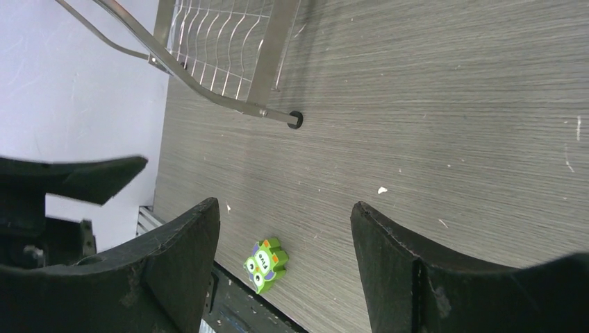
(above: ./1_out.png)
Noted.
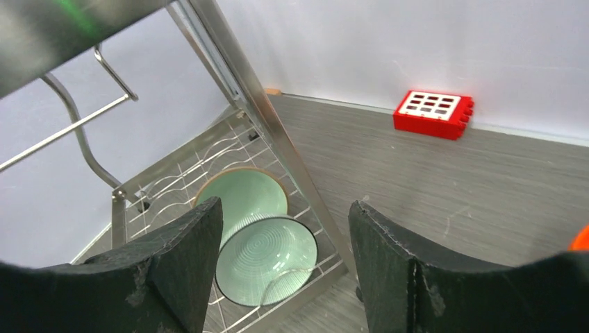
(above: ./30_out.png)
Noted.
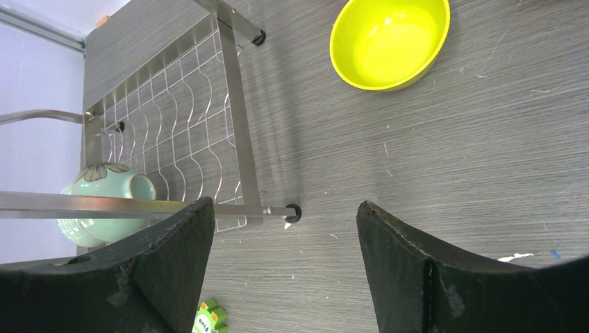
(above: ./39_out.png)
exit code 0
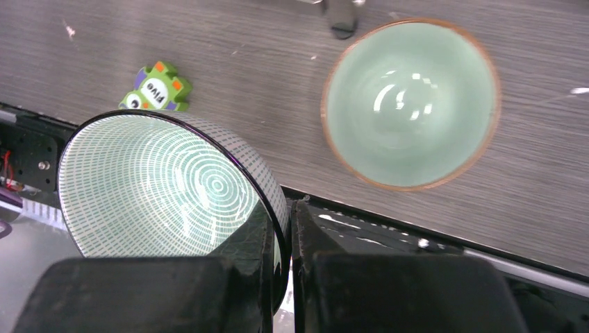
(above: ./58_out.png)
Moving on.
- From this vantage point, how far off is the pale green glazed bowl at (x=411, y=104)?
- 25.0 cm.
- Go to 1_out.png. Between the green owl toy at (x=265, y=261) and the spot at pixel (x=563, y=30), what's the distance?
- 36.9 cm.
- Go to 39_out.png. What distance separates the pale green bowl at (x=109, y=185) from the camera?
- 40.2 cm.
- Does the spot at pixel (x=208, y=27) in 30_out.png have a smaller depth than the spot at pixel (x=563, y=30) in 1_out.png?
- Yes.
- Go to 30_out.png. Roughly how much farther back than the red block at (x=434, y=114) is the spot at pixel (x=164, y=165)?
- 12.7 cm.
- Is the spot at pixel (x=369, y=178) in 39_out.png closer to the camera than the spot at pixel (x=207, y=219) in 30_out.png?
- No.
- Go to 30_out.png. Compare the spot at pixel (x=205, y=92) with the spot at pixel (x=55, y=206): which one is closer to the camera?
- The spot at pixel (x=55, y=206).
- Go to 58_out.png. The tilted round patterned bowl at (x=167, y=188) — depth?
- 16.2 cm.
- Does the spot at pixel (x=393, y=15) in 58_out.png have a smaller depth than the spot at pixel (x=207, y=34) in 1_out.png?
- Yes.
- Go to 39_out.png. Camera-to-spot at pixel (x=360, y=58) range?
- 33.3 cm.
